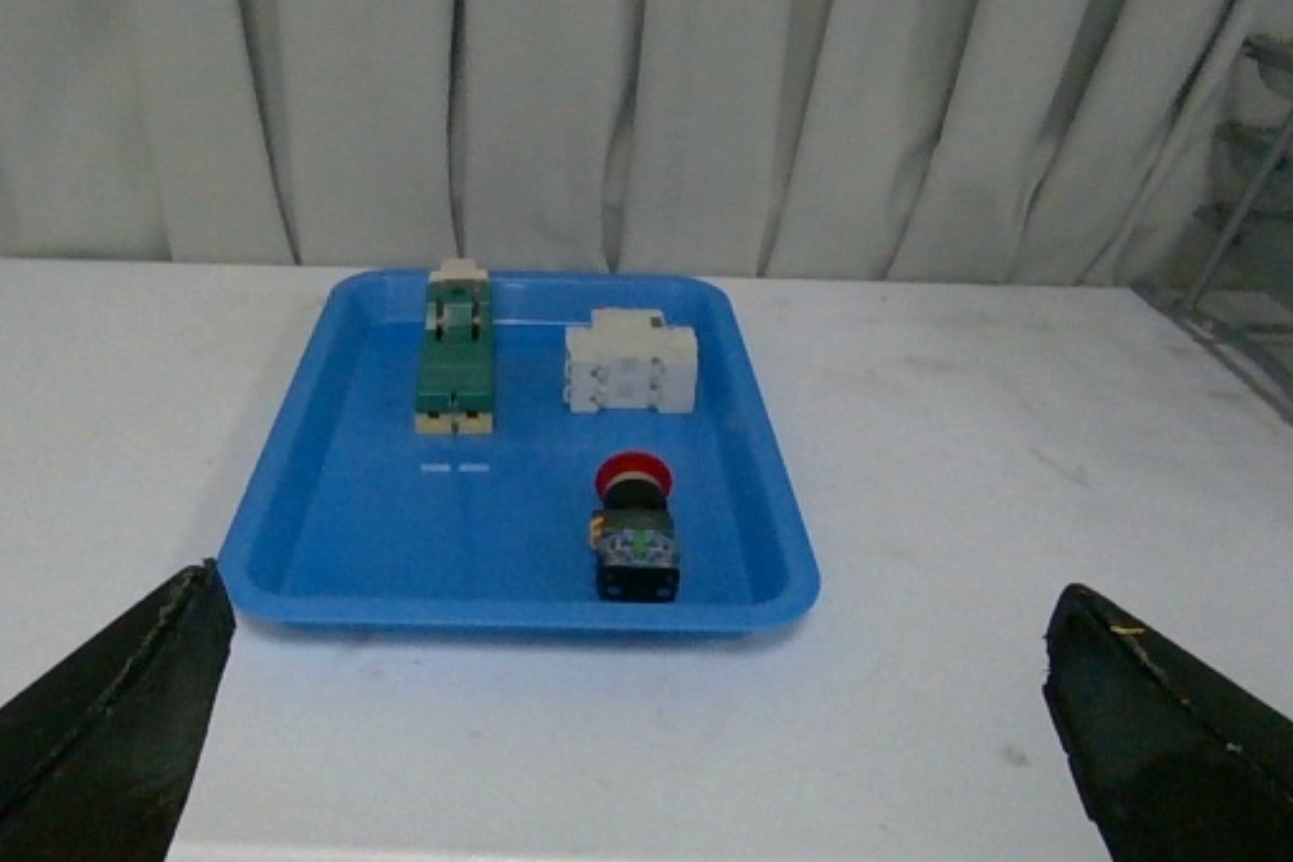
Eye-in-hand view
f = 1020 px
If this image were a map with north pointing down, which of the green-topped beige switch or the button located at (635, 528) would lie further north? Answer: The button.
Is a right pan the correct fix for the blue tray located at (356, 551) being off-centre? Answer: No.
